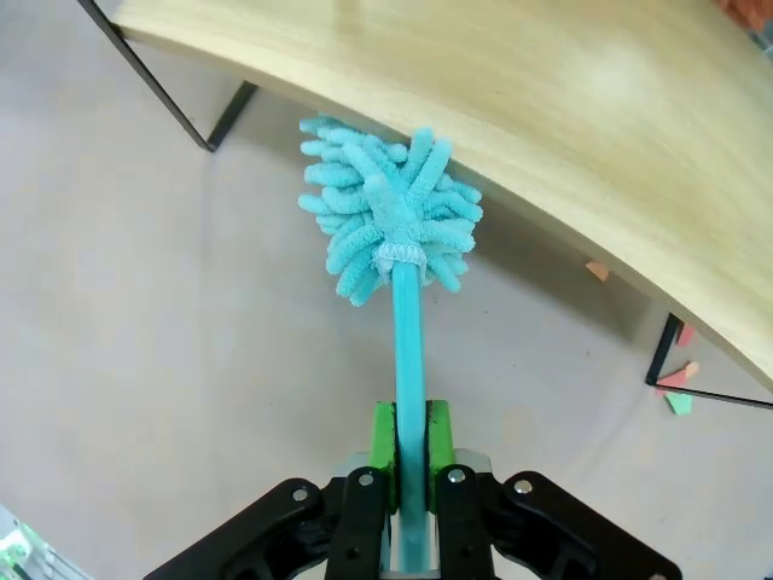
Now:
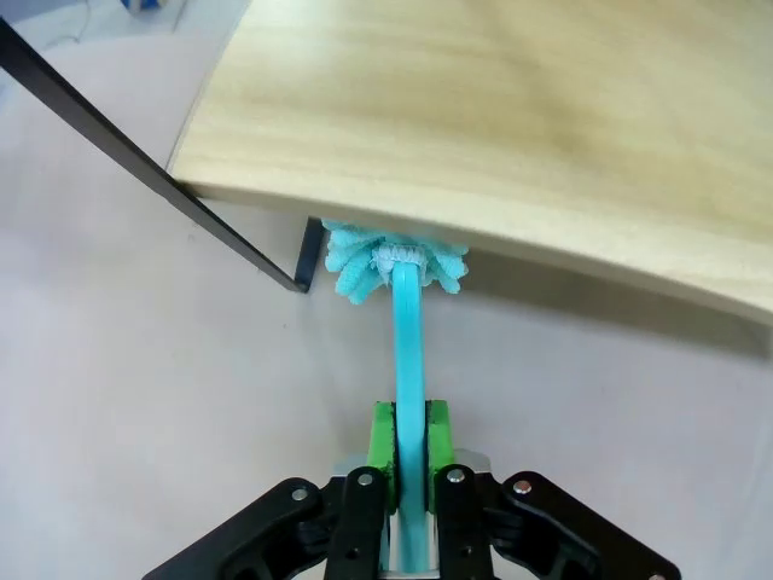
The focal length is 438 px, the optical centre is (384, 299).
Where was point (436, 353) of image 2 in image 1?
[296, 223]
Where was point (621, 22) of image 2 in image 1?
out of view
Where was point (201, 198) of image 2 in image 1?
[127, 40]
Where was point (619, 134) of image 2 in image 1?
[395, 31]
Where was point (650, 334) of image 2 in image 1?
[497, 268]
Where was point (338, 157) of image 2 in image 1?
[199, 20]
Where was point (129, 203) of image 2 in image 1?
[110, 60]
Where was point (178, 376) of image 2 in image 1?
[100, 198]
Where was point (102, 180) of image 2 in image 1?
[95, 39]
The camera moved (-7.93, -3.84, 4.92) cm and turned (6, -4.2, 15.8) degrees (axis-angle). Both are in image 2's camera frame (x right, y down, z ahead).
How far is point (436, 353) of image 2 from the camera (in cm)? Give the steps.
In image 1: (296, 223)
Lens distortion: small
Corrected for the turn = (296, 223) rotated by (-6, 4.2, -15.8) degrees = (319, 291)
Disparity in x = 319 - 436 = -117 px
Pixels from centre = 319 - 384 = -65 px
Depth = (focal length * move right - pixels from centre * move ahead) / disparity = (438 * (-7.93) - (-65) * 4.92) / (-117) = (-3473.34 - (-319.8)) / (-117) = -3153.54 / (-117) = 27.0 cm
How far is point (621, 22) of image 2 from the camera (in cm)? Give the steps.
In image 1: out of view, so can't triangulate
Depth ≈ 11.6 cm
